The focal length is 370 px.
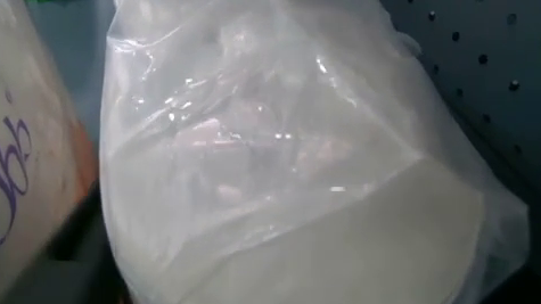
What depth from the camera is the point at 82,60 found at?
31.5 cm

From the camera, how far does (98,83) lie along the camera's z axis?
0.977ft

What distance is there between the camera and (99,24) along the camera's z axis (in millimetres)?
353

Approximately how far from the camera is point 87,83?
0.974 ft

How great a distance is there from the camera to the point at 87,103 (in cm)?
28.3
